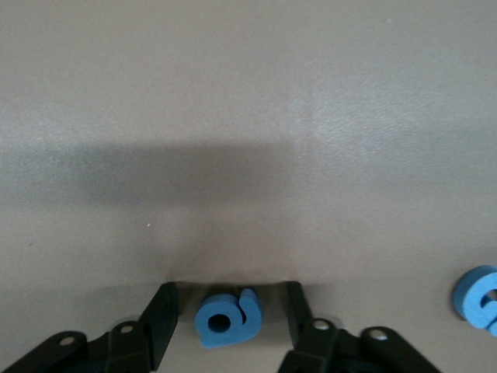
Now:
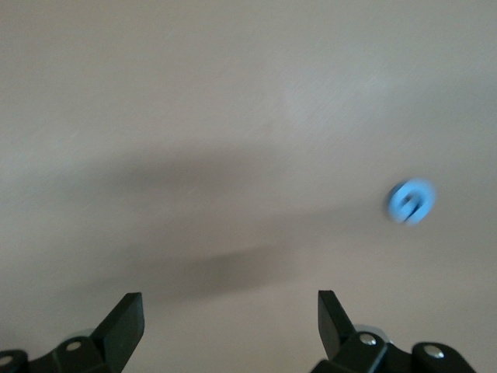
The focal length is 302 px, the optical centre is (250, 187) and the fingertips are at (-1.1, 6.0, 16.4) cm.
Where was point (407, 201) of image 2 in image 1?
[492, 299]
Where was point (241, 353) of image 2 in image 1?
out of view
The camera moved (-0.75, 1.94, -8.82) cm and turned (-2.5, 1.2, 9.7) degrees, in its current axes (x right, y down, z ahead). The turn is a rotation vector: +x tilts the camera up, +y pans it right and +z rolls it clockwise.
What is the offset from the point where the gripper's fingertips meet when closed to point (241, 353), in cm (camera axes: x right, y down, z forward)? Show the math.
Match in image 1: out of view, so can't triangulate
Depth ≈ 26.1 cm
Right of the camera ≈ -0.8 cm
Down from the camera ≈ 14.5 cm
From the fingertips = (right, down, depth) - fingertips = (-0.8, 14.5, 26.1) - (-1.1, 6.0, 16.4) = (0.3, 8.5, 9.7) cm
Between the fingers? no
